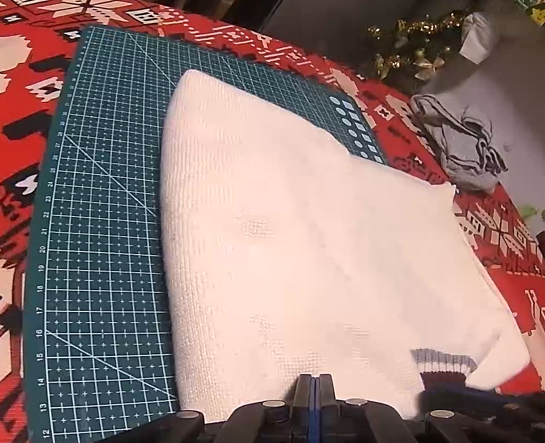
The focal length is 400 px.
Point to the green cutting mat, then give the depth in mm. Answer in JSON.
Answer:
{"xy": [106, 242], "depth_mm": 180}

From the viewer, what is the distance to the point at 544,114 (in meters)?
1.02

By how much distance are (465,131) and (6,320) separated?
0.53 meters

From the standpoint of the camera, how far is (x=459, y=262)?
298mm

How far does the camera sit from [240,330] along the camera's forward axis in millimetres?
156

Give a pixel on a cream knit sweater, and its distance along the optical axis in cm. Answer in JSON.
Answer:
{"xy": [297, 242], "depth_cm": 19.6}

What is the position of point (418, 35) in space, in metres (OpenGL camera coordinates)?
(0.531, 0.743, -1.337)

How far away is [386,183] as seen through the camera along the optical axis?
0.32m

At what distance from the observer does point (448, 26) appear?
4.166 feet

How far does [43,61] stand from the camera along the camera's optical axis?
24.2cm

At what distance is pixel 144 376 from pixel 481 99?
57.48 inches

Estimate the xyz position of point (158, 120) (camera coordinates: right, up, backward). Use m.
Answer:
(-0.077, 0.070, -0.256)

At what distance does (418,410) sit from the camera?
0.18 meters

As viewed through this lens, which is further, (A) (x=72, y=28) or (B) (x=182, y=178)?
(A) (x=72, y=28)

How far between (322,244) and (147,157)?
0.382 ft

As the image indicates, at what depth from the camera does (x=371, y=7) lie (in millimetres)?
1483

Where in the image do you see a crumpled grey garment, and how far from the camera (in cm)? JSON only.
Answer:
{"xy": [467, 146], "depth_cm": 46.8}

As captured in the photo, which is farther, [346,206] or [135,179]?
[346,206]

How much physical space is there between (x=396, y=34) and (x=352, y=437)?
5.193ft

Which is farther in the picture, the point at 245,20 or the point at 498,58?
the point at 245,20
